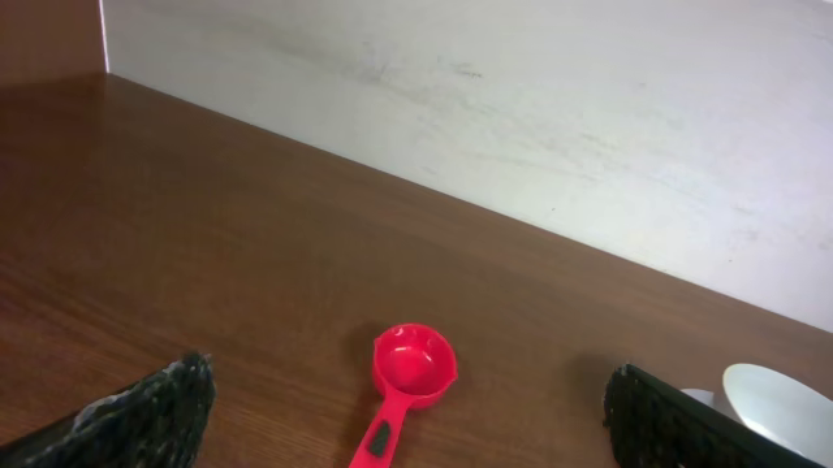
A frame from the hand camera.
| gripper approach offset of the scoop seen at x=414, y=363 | 16.7 cm. |
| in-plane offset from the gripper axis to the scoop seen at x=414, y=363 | 0.2 cm to the left, 15.0 cm down. |
